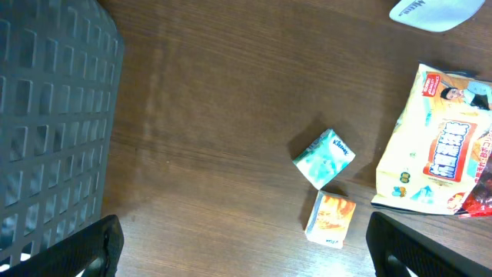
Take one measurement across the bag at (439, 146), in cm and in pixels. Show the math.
Actual span ~ 19.3 cm
Opposite edges: (413, 210), (468, 78)
Span in the image = sqrt((468 - 413)**2 + (210 - 78)**2) = 143 px
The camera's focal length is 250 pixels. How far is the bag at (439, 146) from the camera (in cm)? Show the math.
Depth = focal length * actual span / span in the image = 250 * 19.3 / 143 = 33.7 cm
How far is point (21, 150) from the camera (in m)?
0.203
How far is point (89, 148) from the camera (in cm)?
31.8
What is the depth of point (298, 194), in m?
0.391
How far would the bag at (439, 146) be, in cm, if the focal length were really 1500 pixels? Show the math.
Depth = focal length * actual span / span in the image = 1500 * 19.3 / 143 = 202.4 cm
